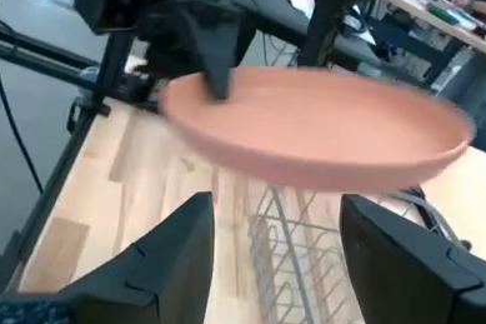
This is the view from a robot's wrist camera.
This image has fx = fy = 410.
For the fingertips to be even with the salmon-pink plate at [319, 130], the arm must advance 6.8 in.
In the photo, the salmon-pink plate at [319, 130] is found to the right of the gripper.
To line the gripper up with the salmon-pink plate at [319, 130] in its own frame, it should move 1.6 in to the right and 1.4 in down.
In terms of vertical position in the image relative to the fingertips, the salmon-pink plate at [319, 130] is further up.
